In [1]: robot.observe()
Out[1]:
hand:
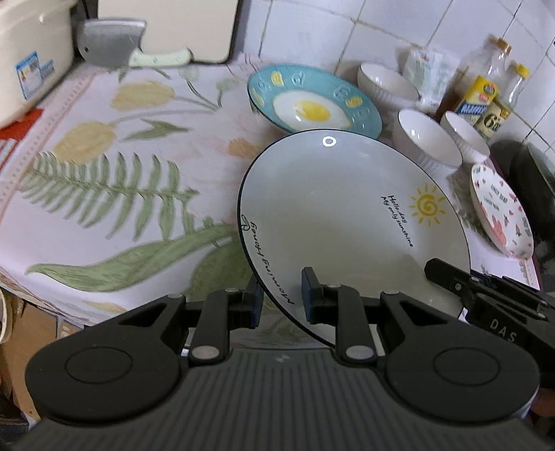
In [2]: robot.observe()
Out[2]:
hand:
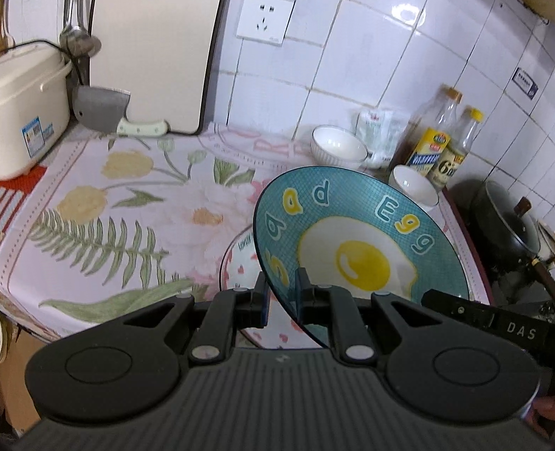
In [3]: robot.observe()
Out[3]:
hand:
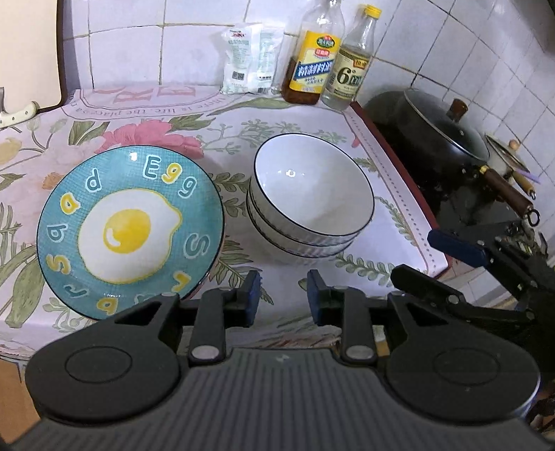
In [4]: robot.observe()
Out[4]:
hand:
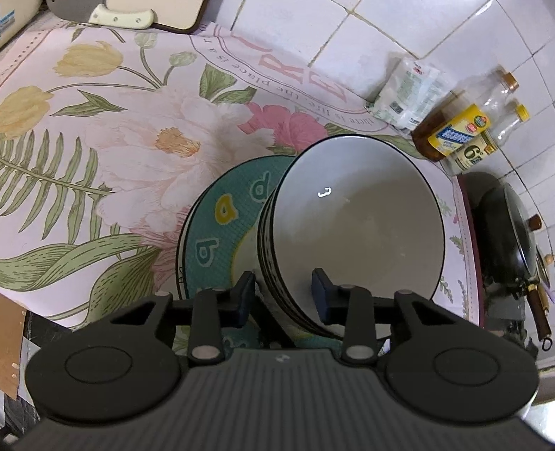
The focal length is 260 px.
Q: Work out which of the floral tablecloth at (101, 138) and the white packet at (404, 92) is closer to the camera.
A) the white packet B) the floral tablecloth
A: B
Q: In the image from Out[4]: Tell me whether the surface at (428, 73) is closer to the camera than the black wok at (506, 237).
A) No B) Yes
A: B
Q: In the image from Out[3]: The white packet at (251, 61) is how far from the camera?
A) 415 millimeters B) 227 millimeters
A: A
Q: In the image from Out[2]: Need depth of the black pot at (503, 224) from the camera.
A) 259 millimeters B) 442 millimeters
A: B
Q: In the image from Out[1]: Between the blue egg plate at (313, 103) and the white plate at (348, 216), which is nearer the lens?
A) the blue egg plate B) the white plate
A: B
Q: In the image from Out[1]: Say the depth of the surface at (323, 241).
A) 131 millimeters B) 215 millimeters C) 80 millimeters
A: B
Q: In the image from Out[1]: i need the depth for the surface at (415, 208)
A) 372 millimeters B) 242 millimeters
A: B
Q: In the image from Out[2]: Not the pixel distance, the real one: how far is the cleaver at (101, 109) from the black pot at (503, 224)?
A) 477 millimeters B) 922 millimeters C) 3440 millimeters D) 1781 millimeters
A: B
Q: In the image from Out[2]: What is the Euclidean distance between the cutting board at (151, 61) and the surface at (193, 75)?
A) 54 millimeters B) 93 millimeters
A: B
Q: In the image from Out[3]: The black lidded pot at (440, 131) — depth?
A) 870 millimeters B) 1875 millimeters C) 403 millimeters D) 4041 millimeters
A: C
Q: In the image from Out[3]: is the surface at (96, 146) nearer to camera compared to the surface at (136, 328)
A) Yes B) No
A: B
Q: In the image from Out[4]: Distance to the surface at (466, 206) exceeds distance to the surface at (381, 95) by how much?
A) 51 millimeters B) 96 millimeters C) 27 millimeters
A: B
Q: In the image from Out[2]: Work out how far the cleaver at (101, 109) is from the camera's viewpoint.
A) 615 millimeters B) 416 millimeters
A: B
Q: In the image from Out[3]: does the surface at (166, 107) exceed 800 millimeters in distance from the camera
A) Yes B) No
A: B
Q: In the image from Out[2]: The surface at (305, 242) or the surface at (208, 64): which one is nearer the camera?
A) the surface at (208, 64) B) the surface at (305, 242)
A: B
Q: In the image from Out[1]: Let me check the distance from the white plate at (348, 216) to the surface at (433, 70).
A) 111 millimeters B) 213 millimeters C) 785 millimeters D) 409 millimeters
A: D
